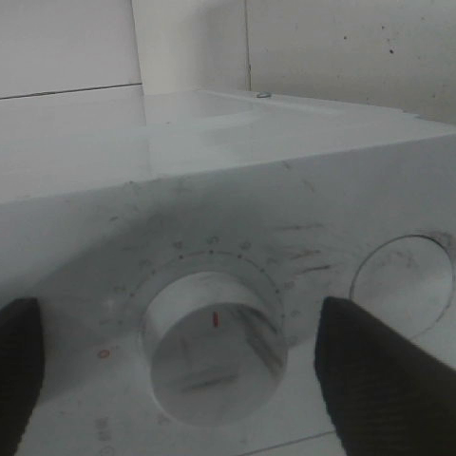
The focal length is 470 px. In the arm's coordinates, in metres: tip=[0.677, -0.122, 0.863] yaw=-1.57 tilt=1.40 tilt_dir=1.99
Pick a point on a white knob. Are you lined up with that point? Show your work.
White knob: pixel (215, 346)
Spot straight below the gripper: (177, 333)
Offset right in the image ≈ 0.006 m
Offset up in the image ≈ 0.000 m
Image right, in the arm's axes = (cos(yaw), sin(yaw)) = (cos(-1.57), sin(-1.57)) = (0.001, -1.000)
Image up, in the arm's axes = (-sin(yaw), cos(yaw)) = (1.000, 0.001)
Move = offset right × image right + offset up × image up = 0.006 × (0.001, -1.000) + 0.000 × (1.000, 0.001) = (0.000, -0.006) m
New position = tip + move = (0.677, -0.122) + (0.000, -0.006) = (0.677, -0.128) m
Length of the move = √(0.000² + (-0.006)²) = 0.006 m
Lined up (within 0.02 m)? 0.006 < 0.02, so yes
